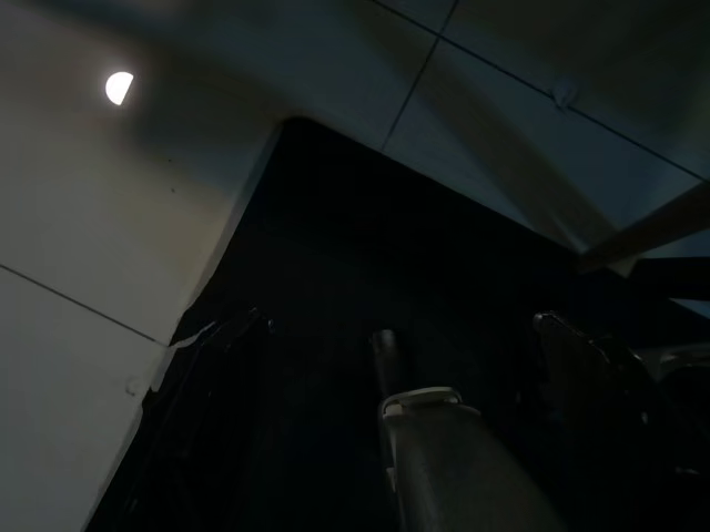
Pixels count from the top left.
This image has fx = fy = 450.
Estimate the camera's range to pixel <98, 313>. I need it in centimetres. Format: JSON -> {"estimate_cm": 62.8}
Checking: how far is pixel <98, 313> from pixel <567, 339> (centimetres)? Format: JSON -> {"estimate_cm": 67.6}
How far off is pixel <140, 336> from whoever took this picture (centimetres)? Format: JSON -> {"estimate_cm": 63.2}
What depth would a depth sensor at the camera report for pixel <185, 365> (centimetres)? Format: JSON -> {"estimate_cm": 8.3}
